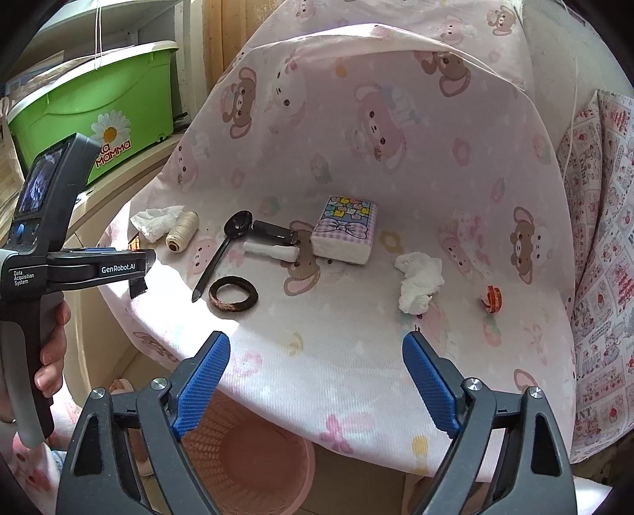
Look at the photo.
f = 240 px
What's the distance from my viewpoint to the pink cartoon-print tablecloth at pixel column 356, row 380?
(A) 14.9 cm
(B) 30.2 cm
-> (A)
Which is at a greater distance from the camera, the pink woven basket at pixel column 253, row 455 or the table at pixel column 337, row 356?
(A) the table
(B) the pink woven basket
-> (B)
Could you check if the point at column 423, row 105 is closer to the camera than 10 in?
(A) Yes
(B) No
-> (A)
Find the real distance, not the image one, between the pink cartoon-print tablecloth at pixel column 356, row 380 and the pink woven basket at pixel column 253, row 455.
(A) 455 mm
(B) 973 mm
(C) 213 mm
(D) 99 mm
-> (A)
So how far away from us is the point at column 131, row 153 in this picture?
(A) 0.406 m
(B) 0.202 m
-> (A)
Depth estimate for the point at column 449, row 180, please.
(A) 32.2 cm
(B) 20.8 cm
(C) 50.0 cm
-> (B)
